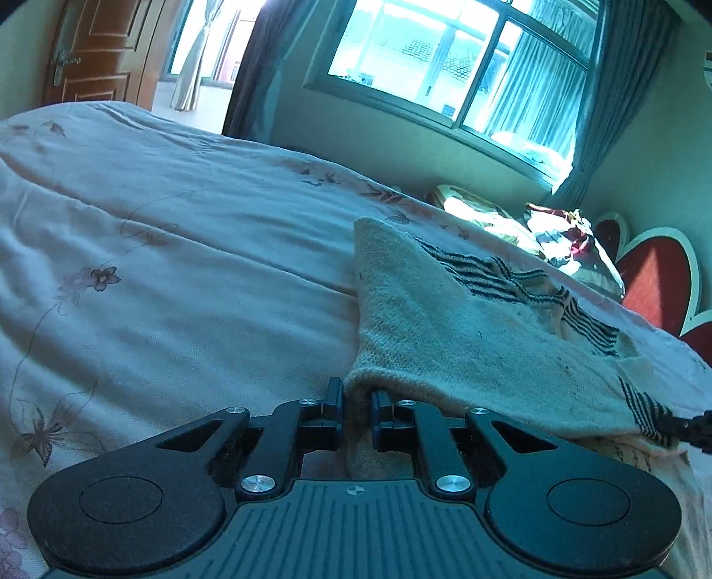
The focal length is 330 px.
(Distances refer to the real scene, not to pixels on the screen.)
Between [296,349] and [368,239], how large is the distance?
10.1cm

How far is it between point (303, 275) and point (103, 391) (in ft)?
0.50

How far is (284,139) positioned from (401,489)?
1.96m

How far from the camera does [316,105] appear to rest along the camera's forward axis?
5.228 feet

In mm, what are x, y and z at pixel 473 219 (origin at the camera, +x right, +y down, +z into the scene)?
(492, -373, 1306)

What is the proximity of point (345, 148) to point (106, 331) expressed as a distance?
183.5 cm

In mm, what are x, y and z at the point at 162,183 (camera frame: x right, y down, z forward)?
(-190, -122, 268)

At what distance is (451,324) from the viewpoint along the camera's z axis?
21.3 cm

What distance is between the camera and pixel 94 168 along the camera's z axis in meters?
0.24

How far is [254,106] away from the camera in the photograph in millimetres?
1475

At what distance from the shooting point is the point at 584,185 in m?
1.62

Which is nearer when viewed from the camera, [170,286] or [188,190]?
[170,286]

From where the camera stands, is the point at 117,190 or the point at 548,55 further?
the point at 548,55

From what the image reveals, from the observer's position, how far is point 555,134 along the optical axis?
5.452 feet

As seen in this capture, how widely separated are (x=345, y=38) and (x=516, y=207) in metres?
1.47

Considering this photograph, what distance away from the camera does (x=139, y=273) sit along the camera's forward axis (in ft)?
0.56

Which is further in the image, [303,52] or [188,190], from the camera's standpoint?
[303,52]

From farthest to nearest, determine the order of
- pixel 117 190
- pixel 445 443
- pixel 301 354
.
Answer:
pixel 117 190
pixel 301 354
pixel 445 443

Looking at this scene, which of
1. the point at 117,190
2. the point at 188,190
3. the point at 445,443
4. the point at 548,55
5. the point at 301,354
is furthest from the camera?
the point at 548,55

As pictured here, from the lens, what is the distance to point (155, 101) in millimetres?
2627

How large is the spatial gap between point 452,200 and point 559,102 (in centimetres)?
114.0

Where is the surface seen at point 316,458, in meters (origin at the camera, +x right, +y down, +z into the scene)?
(-0.016, 0.059, 0.122)

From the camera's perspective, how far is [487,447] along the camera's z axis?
78 mm
